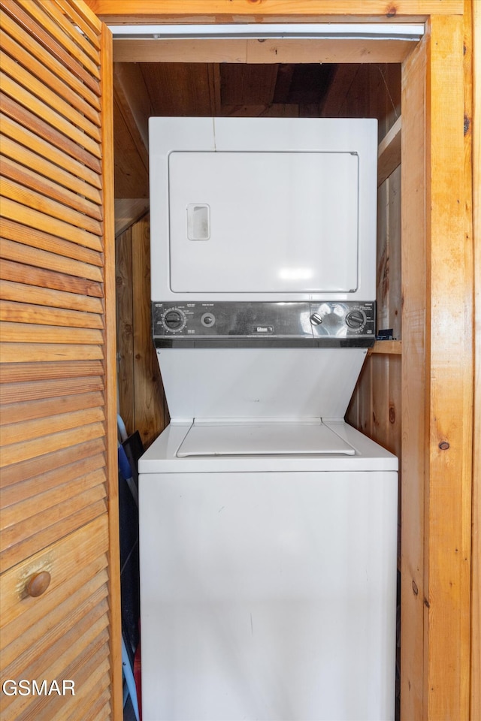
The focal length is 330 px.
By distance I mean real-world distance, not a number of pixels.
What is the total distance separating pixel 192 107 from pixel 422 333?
1.55 meters

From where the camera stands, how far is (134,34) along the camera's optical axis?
0.89m

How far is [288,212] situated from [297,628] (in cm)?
135

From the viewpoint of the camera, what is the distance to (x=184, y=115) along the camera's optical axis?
165cm

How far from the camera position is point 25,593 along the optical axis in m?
0.66

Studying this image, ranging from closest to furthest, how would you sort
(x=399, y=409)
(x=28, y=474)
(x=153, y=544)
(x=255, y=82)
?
(x=28, y=474)
(x=153, y=544)
(x=399, y=409)
(x=255, y=82)

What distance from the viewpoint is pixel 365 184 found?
1.19 meters

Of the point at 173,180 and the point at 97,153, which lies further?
the point at 173,180

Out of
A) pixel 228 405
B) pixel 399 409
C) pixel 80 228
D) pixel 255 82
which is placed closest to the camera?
pixel 80 228

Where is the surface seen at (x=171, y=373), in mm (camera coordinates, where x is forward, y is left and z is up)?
(1338, 279, -53)

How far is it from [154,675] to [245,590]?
38 cm

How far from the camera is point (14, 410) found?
0.64 meters

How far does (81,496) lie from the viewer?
79 cm

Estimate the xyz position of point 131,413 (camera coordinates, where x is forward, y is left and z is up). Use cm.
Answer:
(188, 62, -30)

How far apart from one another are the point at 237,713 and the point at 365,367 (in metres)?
1.29

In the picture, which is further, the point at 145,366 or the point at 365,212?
the point at 145,366

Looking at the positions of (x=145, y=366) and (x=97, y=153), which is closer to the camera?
(x=97, y=153)

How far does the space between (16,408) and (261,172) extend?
1066 millimetres

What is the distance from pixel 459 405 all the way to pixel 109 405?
0.93 metres

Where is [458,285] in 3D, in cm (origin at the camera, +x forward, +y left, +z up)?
(87, -58, 20)

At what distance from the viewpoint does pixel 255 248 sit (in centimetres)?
120

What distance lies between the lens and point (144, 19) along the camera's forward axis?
33.5 inches

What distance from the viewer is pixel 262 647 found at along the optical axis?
987 mm
